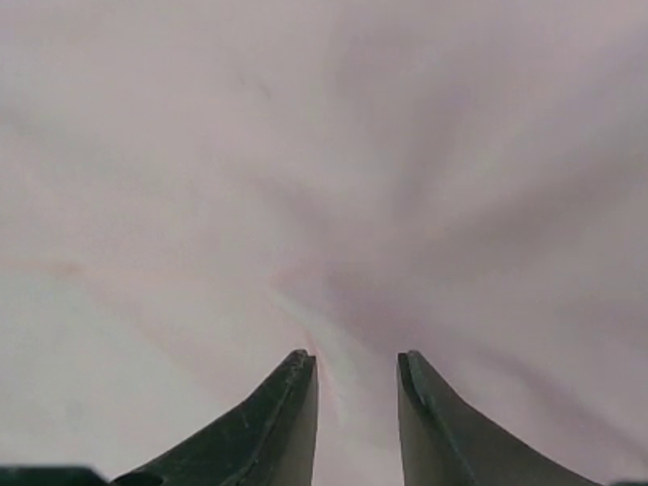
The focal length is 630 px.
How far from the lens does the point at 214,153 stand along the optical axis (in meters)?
0.235

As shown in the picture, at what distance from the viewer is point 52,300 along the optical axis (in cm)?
27.7

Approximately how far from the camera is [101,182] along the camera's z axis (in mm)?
255

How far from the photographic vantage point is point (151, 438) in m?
0.274

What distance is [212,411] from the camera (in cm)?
25.9

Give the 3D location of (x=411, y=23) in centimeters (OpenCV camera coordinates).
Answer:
(2.8, -6.8, 20.1)

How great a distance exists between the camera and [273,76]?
8.68 inches

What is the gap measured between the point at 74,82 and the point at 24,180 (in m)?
0.049

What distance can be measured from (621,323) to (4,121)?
247mm

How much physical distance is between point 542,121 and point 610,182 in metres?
0.028

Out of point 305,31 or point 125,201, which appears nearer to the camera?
point 305,31

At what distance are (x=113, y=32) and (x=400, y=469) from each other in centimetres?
19.4

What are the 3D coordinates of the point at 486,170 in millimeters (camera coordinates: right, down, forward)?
(52, -23, 201)

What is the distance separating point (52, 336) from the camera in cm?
28.2

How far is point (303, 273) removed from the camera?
9.12 inches

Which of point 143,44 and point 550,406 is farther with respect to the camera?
point 143,44

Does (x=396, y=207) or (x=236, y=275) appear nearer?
(x=396, y=207)

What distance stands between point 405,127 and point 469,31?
35 millimetres

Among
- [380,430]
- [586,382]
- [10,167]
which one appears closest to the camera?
[586,382]

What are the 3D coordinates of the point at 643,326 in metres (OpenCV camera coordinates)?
(0.102, 0.026, 0.193)

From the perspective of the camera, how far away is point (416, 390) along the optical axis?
0.113m

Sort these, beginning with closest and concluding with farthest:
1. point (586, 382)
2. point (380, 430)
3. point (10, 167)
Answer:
point (586, 382) < point (380, 430) < point (10, 167)

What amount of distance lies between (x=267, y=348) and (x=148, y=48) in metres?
0.118
